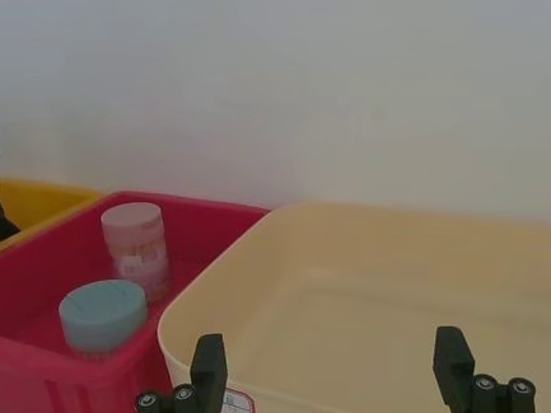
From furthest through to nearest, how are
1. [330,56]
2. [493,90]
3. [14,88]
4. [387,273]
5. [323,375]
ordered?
[14,88]
[387,273]
[330,56]
[493,90]
[323,375]

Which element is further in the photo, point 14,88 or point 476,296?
point 14,88

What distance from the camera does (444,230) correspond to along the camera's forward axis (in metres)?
0.428

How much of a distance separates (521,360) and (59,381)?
0.318 metres

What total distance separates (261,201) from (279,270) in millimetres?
77

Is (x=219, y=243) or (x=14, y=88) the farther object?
(x=14, y=88)

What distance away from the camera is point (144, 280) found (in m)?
0.435

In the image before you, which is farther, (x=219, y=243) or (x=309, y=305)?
(x=219, y=243)

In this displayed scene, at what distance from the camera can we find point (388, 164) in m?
0.442

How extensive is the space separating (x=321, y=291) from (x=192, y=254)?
139mm

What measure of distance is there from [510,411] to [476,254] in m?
0.309

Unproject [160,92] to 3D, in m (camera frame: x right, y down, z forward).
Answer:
(-0.107, -0.108, 0.489)

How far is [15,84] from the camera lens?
540mm

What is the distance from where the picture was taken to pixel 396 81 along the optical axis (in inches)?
16.28

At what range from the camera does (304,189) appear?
0.477m

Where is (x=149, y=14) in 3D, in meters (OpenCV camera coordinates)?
(-0.111, -0.171, 0.464)

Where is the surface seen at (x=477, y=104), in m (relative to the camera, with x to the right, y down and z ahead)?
(0.163, -0.082, 0.397)

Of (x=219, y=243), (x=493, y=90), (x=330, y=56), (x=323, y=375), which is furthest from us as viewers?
(x=219, y=243)

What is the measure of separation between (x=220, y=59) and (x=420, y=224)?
0.230 meters

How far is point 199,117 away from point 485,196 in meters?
0.271

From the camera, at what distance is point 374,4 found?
0.398m

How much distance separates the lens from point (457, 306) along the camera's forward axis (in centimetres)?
42.4

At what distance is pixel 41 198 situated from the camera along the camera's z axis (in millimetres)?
544
